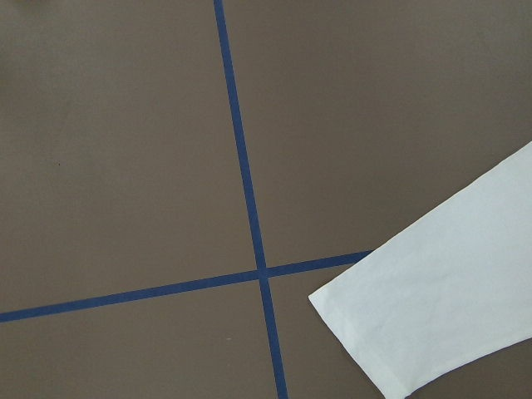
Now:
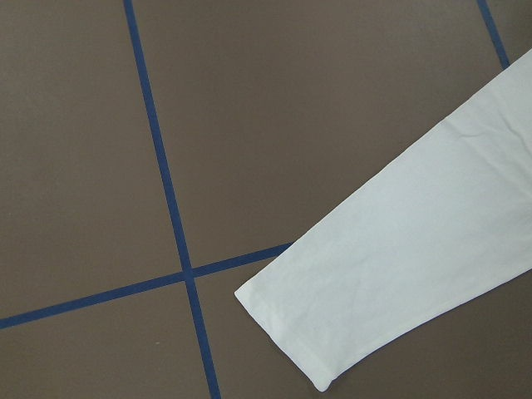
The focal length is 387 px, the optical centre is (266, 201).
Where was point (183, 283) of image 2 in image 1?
[257, 281]
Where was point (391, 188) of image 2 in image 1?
[480, 202]
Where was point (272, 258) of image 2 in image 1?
[349, 265]
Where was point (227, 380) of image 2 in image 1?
[295, 383]
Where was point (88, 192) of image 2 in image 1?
[168, 183]
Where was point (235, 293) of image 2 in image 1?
[309, 297]
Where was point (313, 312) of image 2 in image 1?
[389, 325]
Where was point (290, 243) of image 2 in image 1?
[368, 251]
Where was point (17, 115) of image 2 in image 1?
[103, 102]
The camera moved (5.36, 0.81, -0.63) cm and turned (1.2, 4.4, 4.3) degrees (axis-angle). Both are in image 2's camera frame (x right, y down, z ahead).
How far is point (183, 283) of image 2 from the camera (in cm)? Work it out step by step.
Match in image 1: (257, 281)
Lens distortion: small
Corrected for the turn = (257, 281) rotated by (-1.2, -4.4, -4.3) degrees = (233, 291)
Disparity in x = 233 - 183 = 50 px
Pixels from centre = 233 - 266 = -33 px
Depth = (focal length * move right - pixels from centre * move ahead) / disparity = (387 * 5.36 - (-33) * (-0.63)) / 50 = (2074.32 - 20.79) / 50 = 2053.53 / 50 = 41.1 cm
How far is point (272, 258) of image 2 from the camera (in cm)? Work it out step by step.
Match in image 1: (349, 265)
Lens distortion: small
Corrected for the turn = (349, 265) rotated by (-1.2, -4.4, -4.3) degrees = (323, 267)
Disparity in x = 323 - 272 = 51 px
Pixels from centre = 323 - 266 = 57 px
Depth = (focal length * move right - pixels from centre * move ahead) / disparity = (387 * 5.36 - 57 * (-0.63)) / 51 = (2074.32 - (-35.91)) / 51 = 2110.23 / 51 = 41.4 cm
